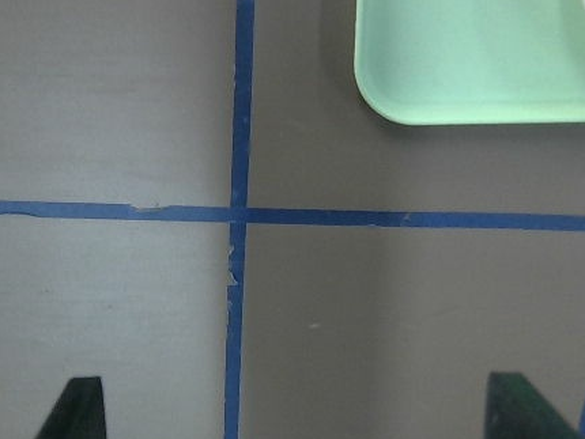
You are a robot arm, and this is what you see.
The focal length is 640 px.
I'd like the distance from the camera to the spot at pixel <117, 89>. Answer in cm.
35.1 cm
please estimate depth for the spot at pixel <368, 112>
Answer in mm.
364 mm
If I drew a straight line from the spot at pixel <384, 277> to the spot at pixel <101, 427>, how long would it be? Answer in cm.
27.7 cm
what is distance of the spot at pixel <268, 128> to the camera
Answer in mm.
363 mm
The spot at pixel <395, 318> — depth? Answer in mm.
406 mm
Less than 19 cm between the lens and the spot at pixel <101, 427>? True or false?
True
